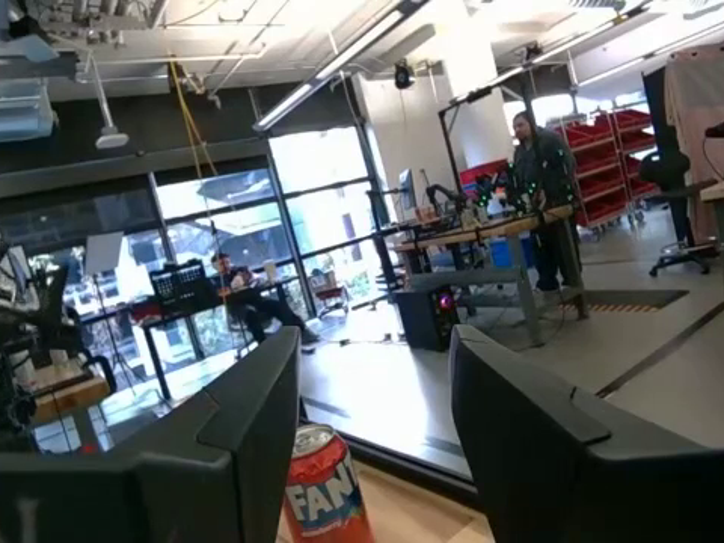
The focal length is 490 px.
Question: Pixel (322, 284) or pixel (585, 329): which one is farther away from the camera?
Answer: It would be pixel (322, 284).

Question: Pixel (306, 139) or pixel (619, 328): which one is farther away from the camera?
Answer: It would be pixel (306, 139).

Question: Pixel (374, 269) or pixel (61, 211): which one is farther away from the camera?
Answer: It would be pixel (374, 269).

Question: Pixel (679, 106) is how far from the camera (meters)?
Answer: Roughly 3.54 m.

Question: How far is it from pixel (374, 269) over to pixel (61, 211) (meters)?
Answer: roughly 3.07 m

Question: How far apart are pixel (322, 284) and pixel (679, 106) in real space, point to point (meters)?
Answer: roughly 3.37 m

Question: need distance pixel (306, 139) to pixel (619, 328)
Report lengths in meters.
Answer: 3.51 m

